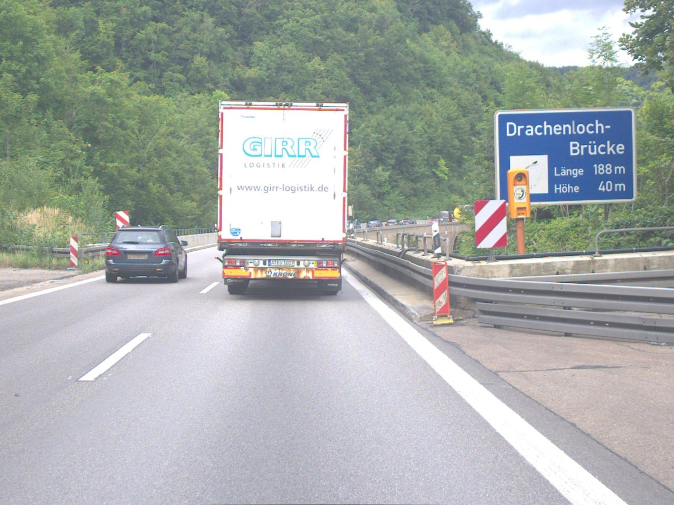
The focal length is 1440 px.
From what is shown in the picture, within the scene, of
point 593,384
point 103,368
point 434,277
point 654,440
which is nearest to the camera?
point 654,440

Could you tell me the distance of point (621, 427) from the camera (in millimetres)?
10866

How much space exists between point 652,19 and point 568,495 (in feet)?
57.2

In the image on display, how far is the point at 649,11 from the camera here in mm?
25210

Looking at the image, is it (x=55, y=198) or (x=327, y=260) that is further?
(x=55, y=198)

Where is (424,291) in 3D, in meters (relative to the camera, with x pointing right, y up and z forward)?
(1.70, -0.76, 27.96)

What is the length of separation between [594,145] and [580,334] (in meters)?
12.2

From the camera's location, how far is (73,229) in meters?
50.4

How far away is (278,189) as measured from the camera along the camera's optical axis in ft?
90.3

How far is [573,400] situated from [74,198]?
165 ft

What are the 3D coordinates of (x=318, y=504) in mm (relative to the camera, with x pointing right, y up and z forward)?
(-103, -1366, 7859)

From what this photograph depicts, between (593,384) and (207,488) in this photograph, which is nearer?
(207,488)

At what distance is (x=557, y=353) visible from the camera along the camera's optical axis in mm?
16957

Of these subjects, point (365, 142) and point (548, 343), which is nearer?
point (548, 343)

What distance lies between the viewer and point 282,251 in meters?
31.3

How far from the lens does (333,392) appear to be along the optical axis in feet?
43.0

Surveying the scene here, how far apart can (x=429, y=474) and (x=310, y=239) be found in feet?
62.1

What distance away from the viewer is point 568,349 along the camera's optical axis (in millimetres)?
17550

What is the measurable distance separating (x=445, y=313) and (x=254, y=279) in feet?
26.7

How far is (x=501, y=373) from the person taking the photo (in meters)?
14.9

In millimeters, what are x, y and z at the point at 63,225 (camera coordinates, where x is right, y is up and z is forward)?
(-10603, 1050, 55899)

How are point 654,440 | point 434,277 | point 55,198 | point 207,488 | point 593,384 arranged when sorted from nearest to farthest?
point 207,488
point 654,440
point 593,384
point 434,277
point 55,198

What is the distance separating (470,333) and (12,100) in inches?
2320
